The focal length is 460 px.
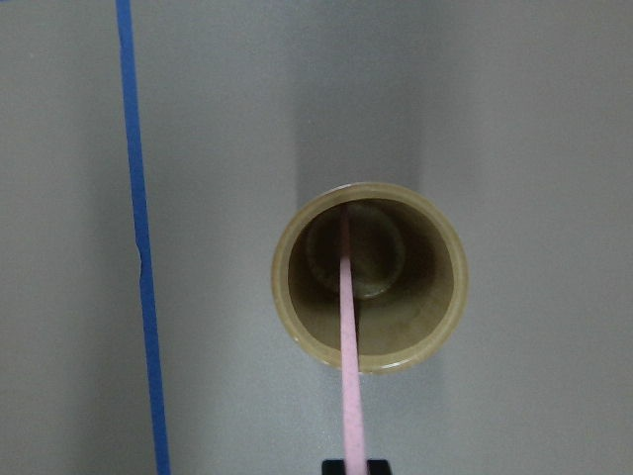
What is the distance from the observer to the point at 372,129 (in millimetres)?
311

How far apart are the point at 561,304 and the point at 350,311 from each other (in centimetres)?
19.1

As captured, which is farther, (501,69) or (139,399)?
(139,399)

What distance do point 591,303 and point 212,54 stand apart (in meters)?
0.31

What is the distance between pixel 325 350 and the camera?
0.652 ft

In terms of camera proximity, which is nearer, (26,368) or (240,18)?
(240,18)

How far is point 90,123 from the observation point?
321 mm

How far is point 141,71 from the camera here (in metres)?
0.32

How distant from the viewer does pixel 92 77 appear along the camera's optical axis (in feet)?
1.04

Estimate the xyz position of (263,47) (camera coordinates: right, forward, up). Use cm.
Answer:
(-3.7, 31.1, 12.8)

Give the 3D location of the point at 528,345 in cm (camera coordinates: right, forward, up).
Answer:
(14.5, 31.5, -7.6)

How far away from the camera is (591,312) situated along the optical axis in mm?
311

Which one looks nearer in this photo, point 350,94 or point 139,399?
point 350,94

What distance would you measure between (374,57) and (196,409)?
10.89 inches

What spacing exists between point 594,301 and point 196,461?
0.30 m

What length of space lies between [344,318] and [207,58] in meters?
0.22

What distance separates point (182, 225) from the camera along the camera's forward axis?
323mm

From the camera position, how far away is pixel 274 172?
0.32 meters

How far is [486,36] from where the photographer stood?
302 millimetres

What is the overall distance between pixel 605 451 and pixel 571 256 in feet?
0.46

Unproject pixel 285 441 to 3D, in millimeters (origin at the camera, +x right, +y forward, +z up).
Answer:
(-23, 329, -148)
